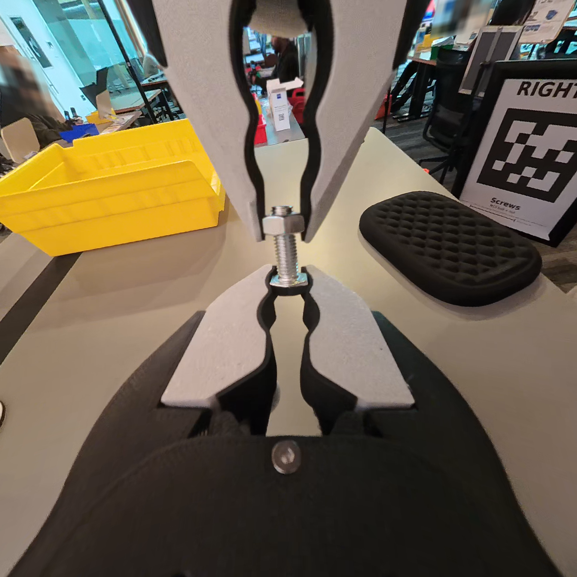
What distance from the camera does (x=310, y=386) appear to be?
0.231 ft

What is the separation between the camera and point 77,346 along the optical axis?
0.26 m

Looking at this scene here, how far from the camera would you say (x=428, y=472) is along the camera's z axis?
4.7 centimetres

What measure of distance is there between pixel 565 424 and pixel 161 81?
6.19 m

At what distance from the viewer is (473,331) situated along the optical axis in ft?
0.70

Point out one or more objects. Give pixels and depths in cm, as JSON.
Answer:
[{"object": "silver bolt", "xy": [285, 259], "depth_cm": 10.2}, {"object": "yellow bin", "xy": [109, 193], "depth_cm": 30.7}, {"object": "beige table", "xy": [125, 312], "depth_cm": 28.5}, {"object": "framed marker sign", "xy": [527, 156], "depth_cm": 48.6}, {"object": "silver hex nut", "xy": [282, 224], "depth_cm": 9.3}]

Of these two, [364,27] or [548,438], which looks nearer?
[364,27]

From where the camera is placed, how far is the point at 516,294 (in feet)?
0.76

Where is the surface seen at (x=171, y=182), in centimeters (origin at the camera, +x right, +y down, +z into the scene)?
(-14.9, -13.5, 30.9)

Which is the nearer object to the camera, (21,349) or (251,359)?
(251,359)

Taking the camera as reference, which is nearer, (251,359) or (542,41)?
(251,359)

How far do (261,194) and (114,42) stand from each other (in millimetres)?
7641

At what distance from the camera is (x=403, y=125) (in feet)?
11.23

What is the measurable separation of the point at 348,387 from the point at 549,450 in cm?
19.2

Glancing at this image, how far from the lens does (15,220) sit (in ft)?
1.04

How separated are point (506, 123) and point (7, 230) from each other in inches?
190.30

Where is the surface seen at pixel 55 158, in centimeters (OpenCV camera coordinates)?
(-40.8, -22.7, 42.4)

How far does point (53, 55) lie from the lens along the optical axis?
4.77m
